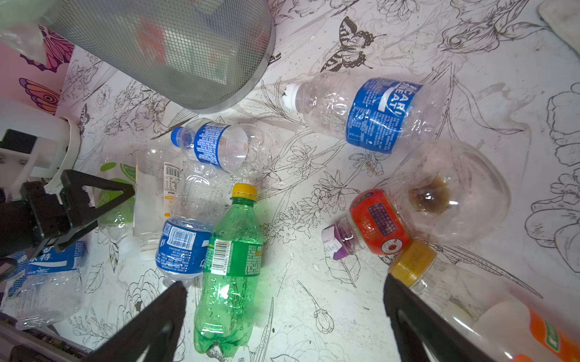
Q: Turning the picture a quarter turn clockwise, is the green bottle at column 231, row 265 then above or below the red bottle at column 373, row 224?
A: above
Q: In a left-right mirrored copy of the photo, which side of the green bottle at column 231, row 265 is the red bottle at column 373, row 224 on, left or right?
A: left
